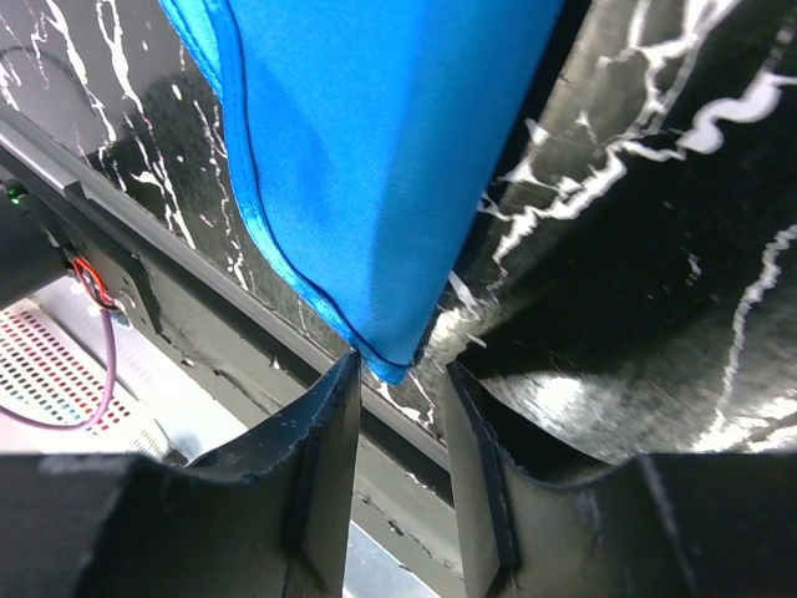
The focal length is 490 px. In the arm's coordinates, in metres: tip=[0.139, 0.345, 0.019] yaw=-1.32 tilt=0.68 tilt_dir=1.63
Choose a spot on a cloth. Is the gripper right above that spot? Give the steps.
Cloth: pixel (371, 111)
Going straight down, the gripper lands at: (410, 354)
Offset right in the picture ≈ -0.007 m
Offset up in the picture ≈ 0.076 m
Picture right, in the arm's axes = (cos(yaw), sin(yaw)) = (cos(-1.32), sin(-1.32)) = (0.248, -0.969)
Picture up, in the arm's axes = (-sin(yaw), cos(yaw)) = (0.969, 0.248)
Move = offset right × picture right + offset up × picture up = -0.007 × (0.248, -0.969) + 0.076 × (0.969, 0.248) = (0.072, 0.026) m
New position = tip + move = (0.139, 0.345) + (0.072, 0.026) = (0.211, 0.371) m
Length of the move = √(0.072² + 0.026²) = 0.077 m
Lined up (within 0.02 m)? 0.077 ≥ 0.02, so no
